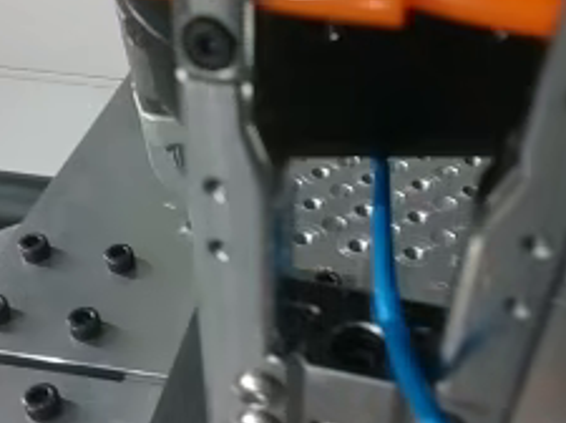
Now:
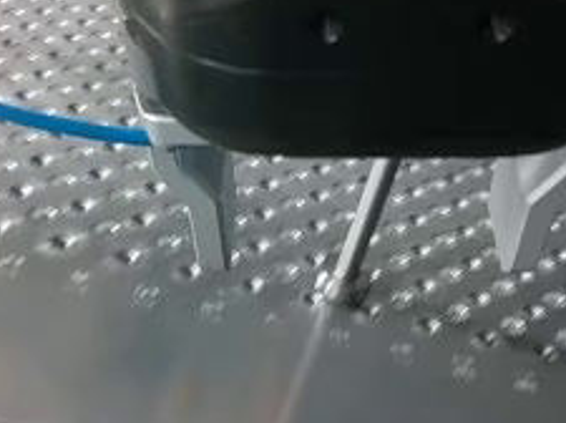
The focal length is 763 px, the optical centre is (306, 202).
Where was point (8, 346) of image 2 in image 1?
out of view
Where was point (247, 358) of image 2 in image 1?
out of view
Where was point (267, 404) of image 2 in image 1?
out of view
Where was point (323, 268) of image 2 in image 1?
out of view
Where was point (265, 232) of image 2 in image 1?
out of view
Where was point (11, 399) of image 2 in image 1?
out of view
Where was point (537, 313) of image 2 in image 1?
out of view
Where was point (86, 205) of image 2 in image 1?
out of view
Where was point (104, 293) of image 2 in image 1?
out of view
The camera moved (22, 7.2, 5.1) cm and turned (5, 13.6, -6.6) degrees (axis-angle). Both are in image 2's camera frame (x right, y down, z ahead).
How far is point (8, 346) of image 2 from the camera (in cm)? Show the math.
In image 1: out of view, so can't triangulate
Depth: about 20.4 cm
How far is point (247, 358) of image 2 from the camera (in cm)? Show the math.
In image 1: out of view, so can't triangulate
Depth: about 22.2 cm
